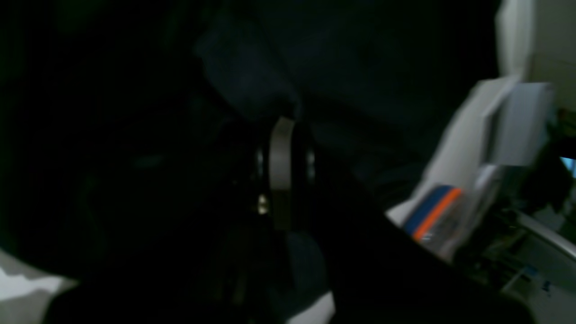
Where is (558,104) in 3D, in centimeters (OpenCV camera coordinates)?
(43.2, -9.3, 38.7)

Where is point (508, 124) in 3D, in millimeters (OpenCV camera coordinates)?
(340, -59, 378)

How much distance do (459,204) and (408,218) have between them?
0.091m

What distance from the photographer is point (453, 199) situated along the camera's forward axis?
1.075 feet

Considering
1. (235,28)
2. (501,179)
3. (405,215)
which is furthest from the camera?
(501,179)

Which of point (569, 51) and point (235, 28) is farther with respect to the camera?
point (569, 51)

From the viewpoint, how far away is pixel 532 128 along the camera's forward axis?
1.224ft

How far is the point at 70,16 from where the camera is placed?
0.080 meters

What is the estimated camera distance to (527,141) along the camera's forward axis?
391mm

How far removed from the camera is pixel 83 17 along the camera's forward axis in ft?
0.268

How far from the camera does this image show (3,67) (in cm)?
7.3

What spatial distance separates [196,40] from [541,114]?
49.6 cm

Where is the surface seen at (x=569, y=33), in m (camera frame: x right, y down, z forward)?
(0.372, -0.171, 0.317)

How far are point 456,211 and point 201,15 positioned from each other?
397 mm

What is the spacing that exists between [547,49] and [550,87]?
0.060 meters

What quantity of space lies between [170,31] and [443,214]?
357 mm

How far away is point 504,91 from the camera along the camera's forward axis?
0.350 meters

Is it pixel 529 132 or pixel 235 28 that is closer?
pixel 235 28

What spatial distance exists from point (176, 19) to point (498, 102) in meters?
0.437

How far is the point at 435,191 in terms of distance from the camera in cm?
33.6

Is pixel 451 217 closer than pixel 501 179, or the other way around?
pixel 451 217

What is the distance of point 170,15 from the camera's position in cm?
9.4

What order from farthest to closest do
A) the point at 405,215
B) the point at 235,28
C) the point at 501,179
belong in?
the point at 501,179
the point at 405,215
the point at 235,28
